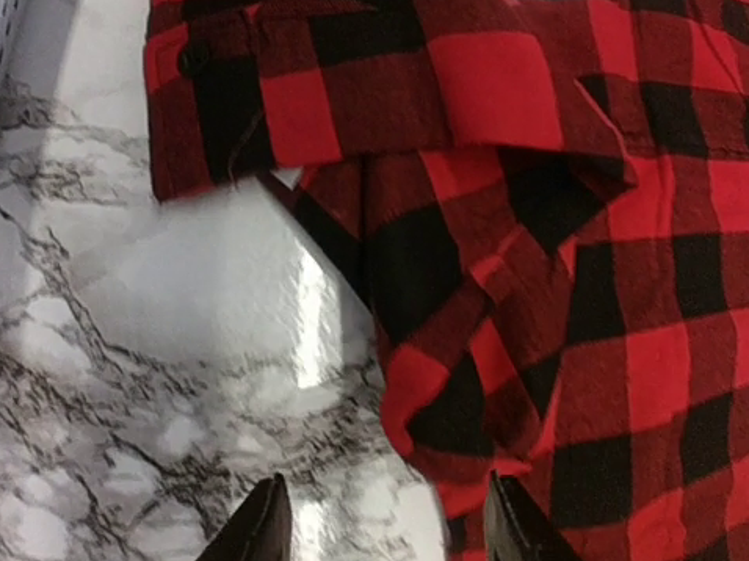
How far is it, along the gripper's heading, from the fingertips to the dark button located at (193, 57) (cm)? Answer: 10.9 centimeters ahead.
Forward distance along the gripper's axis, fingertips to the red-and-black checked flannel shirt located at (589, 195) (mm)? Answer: 125 millimeters along the approach axis.
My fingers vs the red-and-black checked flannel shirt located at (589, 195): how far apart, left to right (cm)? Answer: Something like 8.1 centimeters to the right.
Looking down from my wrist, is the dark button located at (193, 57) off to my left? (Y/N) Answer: Y
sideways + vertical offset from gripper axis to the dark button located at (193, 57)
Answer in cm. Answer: Move 6.4 centimeters to the left and 7.1 centimeters up.
